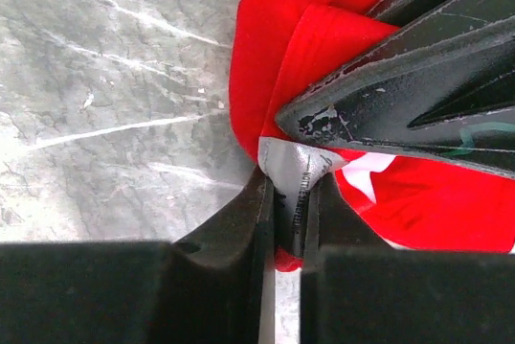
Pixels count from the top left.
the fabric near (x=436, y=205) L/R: right
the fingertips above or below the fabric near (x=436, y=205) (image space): above
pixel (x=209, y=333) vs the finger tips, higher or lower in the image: lower
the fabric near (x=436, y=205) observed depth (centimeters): 15.7
